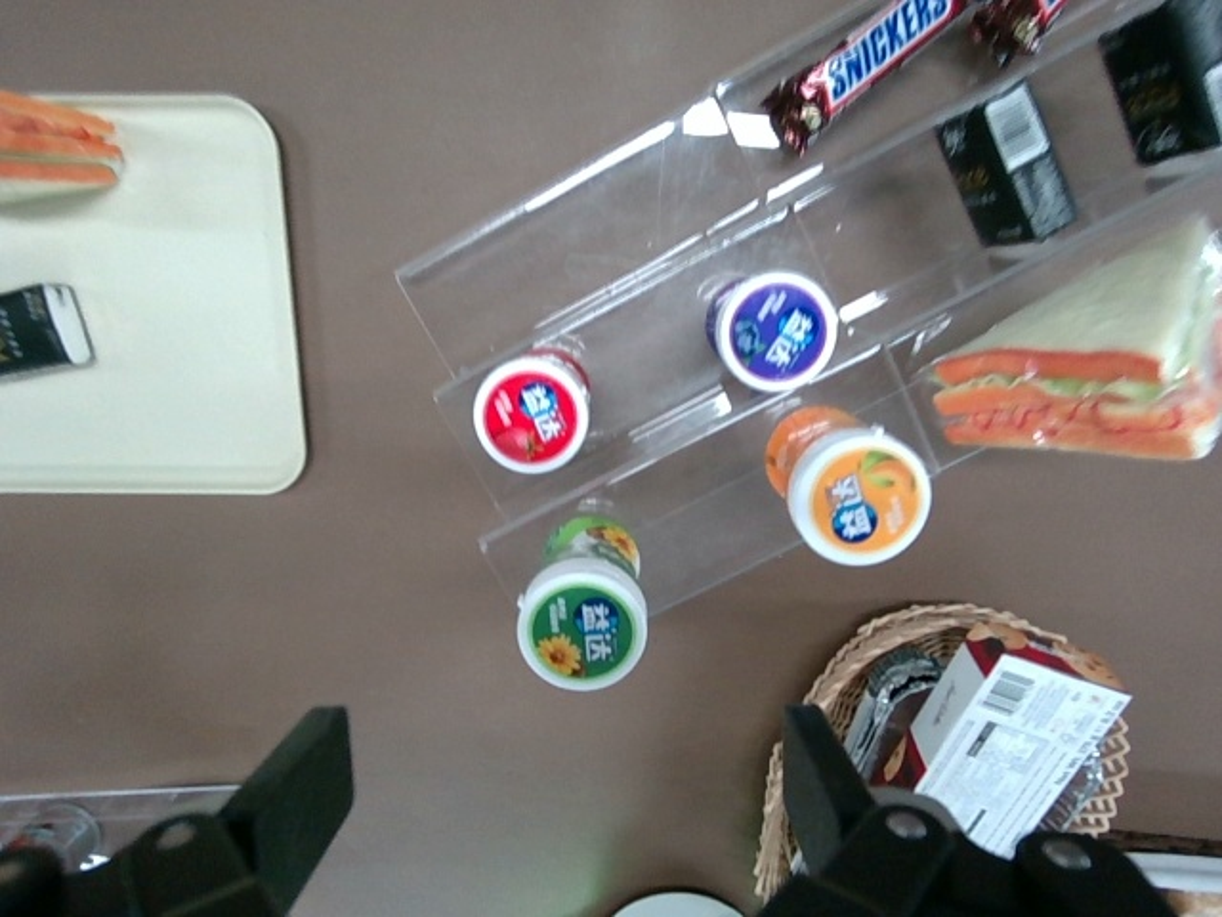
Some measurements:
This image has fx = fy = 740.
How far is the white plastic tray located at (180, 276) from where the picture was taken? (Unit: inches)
approximately 19.9 inches
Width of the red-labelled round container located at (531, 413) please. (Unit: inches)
approximately 2.2 inches
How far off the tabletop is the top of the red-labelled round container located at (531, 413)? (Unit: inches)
approximately 6.7 inches
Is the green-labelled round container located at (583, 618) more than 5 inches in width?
no
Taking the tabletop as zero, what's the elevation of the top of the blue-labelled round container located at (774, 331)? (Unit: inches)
approximately 6.6 inches
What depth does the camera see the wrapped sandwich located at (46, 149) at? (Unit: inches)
approximately 17.7 inches
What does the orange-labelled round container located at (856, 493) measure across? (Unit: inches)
approximately 2.1 inches
